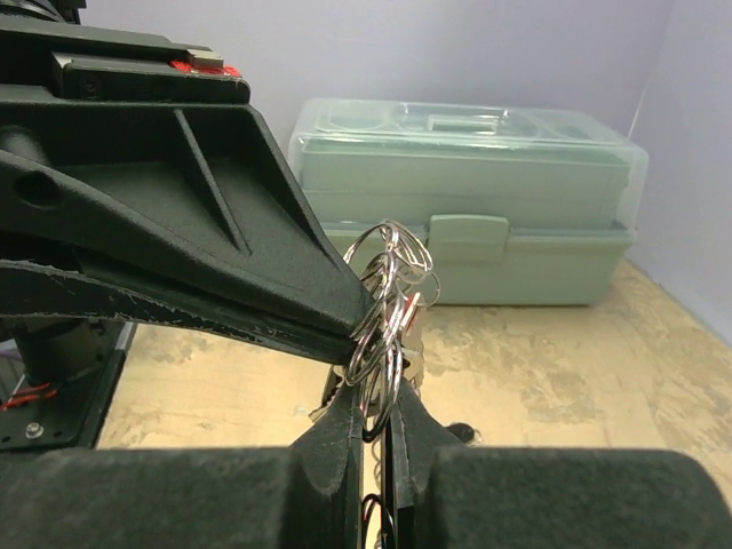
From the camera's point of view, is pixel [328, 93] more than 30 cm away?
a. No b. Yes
b. Yes
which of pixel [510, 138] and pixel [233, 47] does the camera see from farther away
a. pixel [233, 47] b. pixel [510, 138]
a. pixel [233, 47]
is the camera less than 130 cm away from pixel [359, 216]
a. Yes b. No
a. Yes
